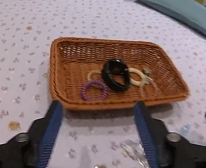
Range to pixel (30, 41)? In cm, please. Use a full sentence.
Relative to the camera, pixel (30, 41) sits at a depth of 42.9 cm.
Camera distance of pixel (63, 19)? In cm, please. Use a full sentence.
The distance from the camera to pixel (63, 19) is 54.8 cm.
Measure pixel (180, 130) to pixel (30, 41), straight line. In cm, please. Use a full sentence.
The 3D distance between pixel (180, 130) and pixel (30, 41) comes to 44.0 cm.
